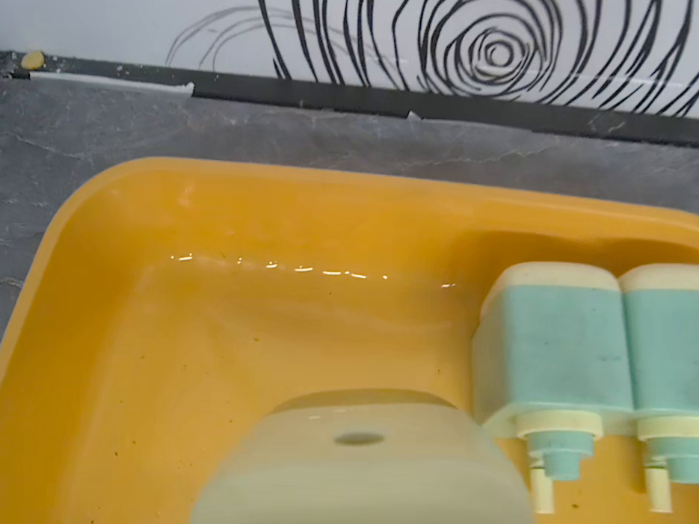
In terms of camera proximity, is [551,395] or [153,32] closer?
[551,395]

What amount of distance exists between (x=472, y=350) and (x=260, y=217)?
137 millimetres

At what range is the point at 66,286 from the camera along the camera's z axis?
25.8cm

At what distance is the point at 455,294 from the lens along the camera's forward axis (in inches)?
11.66

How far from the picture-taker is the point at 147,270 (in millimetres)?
305

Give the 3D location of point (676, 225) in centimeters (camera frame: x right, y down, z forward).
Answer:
(15.4, -1.5, 23.5)

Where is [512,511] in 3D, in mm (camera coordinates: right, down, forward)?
(25, 36, 73)

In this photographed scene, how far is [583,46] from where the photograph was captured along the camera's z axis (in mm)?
348

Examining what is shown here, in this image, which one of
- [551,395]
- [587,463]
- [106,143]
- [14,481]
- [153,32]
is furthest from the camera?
[153,32]

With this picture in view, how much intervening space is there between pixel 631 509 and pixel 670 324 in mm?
104

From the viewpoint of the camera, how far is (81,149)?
1.196 ft

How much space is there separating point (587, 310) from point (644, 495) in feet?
0.373

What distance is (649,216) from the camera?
0.238m

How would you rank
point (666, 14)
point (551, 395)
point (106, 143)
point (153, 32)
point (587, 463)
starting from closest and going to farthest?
point (551, 395) < point (587, 463) < point (666, 14) < point (106, 143) < point (153, 32)

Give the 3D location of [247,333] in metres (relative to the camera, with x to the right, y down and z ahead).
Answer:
(-0.060, 0.041, 0.296)

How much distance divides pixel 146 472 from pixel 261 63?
0.935ft

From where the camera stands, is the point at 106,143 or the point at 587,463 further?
the point at 106,143

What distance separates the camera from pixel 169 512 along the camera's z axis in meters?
0.258

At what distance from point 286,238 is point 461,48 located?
18.6cm

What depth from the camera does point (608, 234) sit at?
24.8 centimetres

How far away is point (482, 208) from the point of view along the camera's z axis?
251 millimetres

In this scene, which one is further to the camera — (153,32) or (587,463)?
(153,32)

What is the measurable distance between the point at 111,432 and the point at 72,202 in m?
0.117
